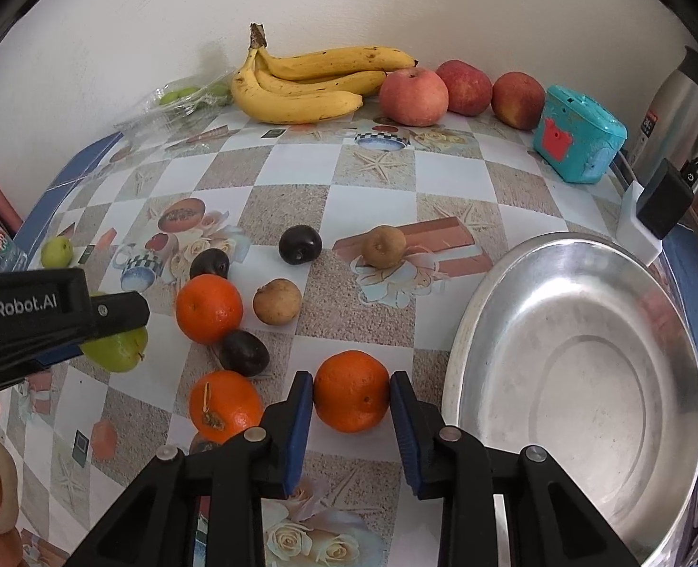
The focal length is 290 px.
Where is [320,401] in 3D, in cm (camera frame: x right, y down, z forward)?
(-1.2, 4.8, 11.3)

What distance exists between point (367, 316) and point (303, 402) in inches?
3.14

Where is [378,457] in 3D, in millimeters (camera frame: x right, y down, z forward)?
(15, 84, 123)

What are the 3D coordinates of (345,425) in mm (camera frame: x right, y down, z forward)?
(-1, 59, 111)

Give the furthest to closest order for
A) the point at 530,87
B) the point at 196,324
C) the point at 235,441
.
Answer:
the point at 530,87
the point at 196,324
the point at 235,441

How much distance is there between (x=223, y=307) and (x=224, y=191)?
13.7cm

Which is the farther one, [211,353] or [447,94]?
[447,94]

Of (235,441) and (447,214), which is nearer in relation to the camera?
(235,441)

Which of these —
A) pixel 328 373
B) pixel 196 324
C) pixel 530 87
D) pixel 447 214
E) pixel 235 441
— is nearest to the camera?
pixel 235 441

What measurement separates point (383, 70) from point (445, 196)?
204mm

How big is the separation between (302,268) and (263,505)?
0.461 ft

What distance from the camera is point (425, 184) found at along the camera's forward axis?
218 mm

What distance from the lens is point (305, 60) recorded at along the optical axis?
27.3 centimetres

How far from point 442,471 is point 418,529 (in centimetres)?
7.9

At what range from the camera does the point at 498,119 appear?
29.7cm

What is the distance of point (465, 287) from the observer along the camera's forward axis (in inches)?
6.66

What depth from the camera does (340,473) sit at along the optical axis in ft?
0.391

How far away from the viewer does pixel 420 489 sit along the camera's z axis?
5.9 centimetres

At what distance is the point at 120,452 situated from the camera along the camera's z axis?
12.0 cm

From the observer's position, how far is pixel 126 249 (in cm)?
21.1

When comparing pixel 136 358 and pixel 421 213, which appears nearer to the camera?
pixel 136 358

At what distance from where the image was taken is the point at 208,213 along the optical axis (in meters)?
0.219

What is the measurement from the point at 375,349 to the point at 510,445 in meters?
0.092
